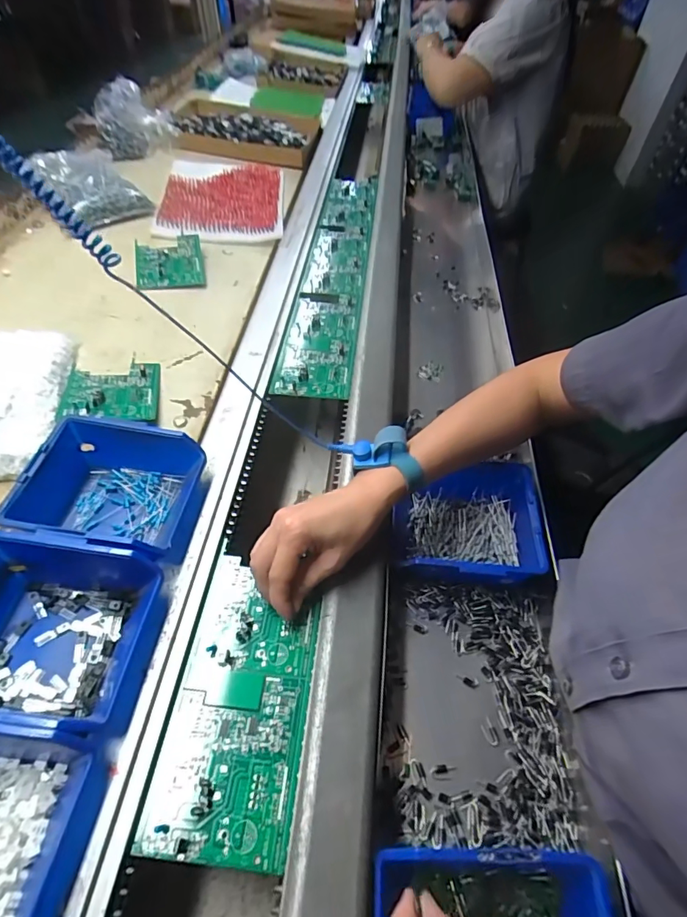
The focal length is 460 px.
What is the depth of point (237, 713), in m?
0.338
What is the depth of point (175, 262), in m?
0.700
